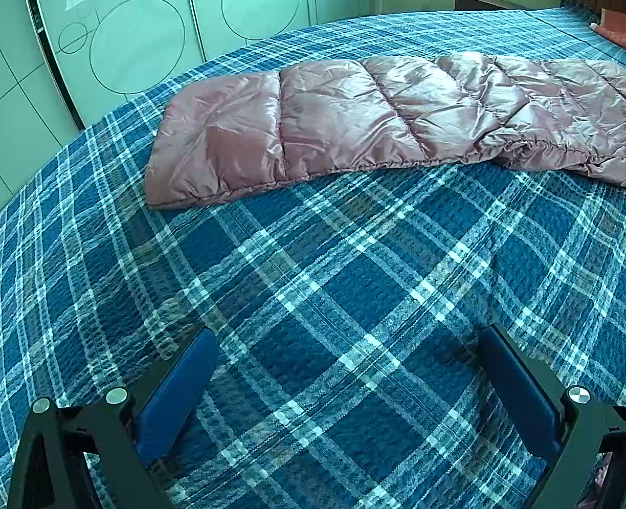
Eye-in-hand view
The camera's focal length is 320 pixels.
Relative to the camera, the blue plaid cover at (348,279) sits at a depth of 0.121 meters.
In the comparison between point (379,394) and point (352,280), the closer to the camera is point (379,394).
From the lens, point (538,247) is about 0.117 meters away.
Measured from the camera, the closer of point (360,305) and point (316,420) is point (316,420).
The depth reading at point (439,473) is 0.078 meters.
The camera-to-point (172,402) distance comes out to 0.079 meters.
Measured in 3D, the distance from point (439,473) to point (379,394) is 0.035 meters.
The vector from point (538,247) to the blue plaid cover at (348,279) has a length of 0.088 meters.
